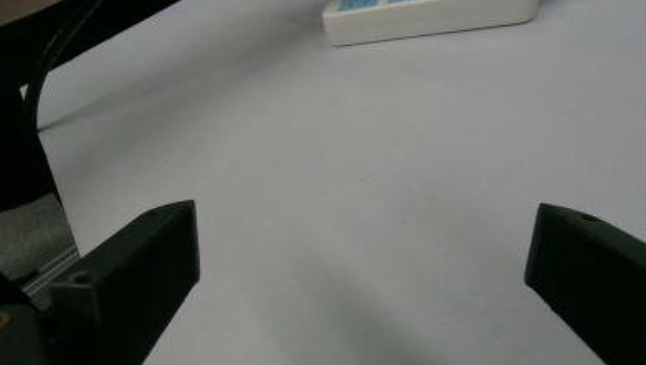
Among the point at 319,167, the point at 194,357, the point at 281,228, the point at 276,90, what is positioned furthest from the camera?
the point at 276,90

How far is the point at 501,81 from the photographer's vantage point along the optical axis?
0.761 feet

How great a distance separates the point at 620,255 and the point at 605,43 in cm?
22.6

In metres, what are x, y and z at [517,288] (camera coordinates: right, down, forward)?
(0.082, 0.045, 0.150)

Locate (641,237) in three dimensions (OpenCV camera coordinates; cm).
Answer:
(13.3, 2.3, 14.8)

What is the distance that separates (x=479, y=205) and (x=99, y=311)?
168 millimetres

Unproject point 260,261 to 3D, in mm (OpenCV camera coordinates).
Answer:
(-34, 44, 197)

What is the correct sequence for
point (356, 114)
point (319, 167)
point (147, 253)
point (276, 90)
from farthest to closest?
point (276, 90) → point (356, 114) → point (319, 167) → point (147, 253)

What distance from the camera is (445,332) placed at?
14.7cm

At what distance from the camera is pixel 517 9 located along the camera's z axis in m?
0.26

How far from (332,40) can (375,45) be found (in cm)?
3.8

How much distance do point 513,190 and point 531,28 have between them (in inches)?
5.88

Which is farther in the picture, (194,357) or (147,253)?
(194,357)

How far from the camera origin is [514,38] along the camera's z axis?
0.26 metres

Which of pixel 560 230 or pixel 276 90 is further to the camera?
pixel 276 90

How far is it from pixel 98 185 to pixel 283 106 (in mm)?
163

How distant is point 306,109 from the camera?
0.27 metres

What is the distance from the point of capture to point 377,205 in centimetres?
19.9

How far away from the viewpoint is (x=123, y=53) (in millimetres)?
471

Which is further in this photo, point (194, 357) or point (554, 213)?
point (194, 357)

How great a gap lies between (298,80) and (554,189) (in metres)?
0.21

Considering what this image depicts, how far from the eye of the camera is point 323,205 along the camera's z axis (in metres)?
0.21

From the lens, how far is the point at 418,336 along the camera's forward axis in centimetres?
15.0
